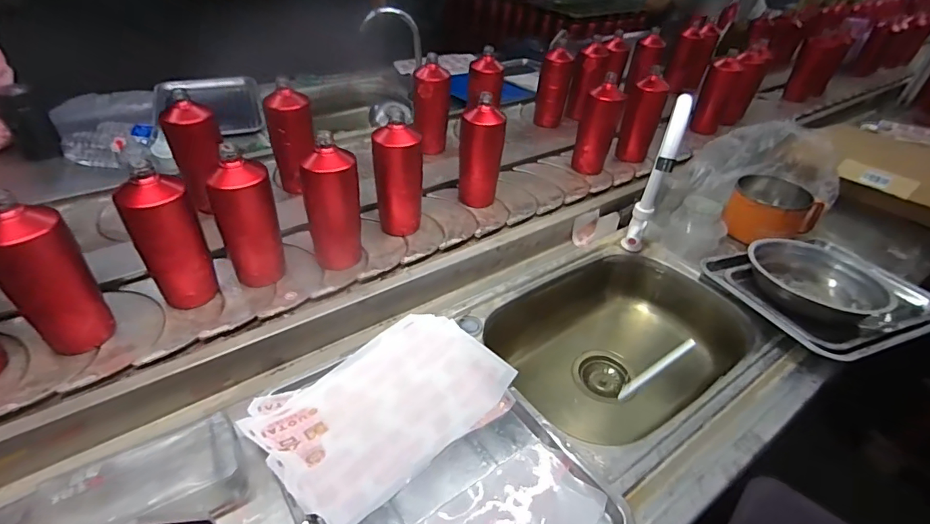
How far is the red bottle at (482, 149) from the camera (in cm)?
89.7
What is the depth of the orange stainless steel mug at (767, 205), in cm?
91.0
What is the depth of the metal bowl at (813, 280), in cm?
77.0
